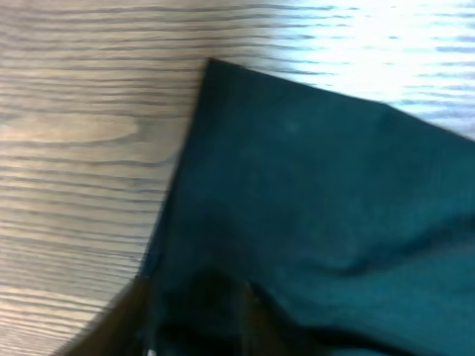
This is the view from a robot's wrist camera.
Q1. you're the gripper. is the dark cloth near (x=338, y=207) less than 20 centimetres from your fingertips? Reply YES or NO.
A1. YES

